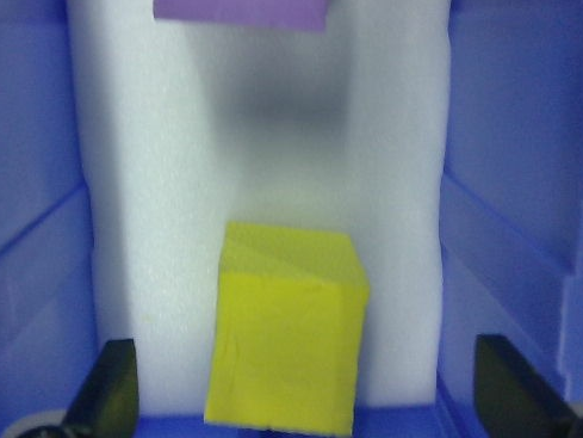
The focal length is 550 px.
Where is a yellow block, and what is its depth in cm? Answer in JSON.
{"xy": [293, 285], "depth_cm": 20.7}
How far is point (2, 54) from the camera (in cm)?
19.5
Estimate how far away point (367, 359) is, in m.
0.29
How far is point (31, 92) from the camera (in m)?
0.22
